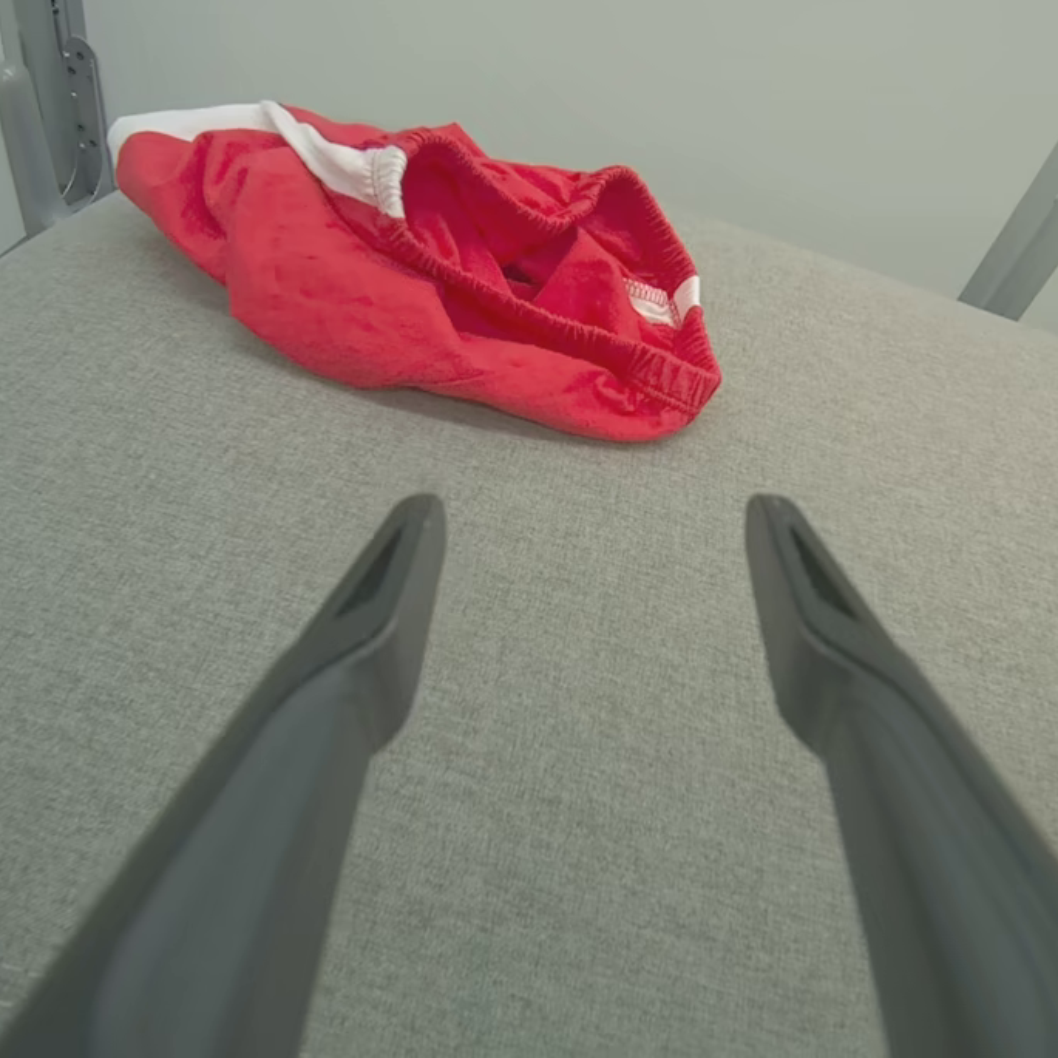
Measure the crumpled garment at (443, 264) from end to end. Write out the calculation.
True size ≈ 23.9 cm
Opposite edges: (124, 195), (704, 321)
Size in the image = sqrt((704 - 124)^2 + (321 - 195)^2) = 594 px
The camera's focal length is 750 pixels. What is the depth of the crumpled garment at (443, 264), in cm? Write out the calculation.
Depth = focal length * true size / size in the image = 750 * 23.9 / 594 = 30.2 cm
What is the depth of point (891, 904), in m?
0.062
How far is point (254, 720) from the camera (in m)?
0.070
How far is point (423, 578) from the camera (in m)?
0.094
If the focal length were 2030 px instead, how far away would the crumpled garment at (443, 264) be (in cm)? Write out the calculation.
Depth = focal length * true size / size in the image = 2030 * 23.9 / 594 = 81.7 cm
